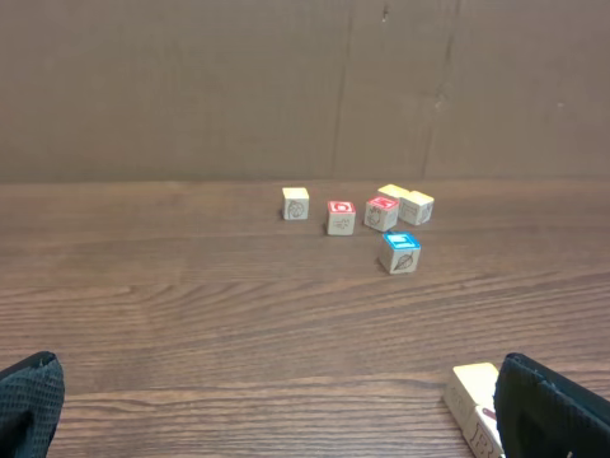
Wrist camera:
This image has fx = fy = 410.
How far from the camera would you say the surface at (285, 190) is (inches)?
20.1 in

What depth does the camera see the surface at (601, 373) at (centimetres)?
33.3 cm

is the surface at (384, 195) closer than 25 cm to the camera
nope

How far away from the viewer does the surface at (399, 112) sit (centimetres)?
60.7 cm

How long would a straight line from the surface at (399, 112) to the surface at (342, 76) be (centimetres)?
10.1 cm

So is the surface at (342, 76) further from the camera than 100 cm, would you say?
nope

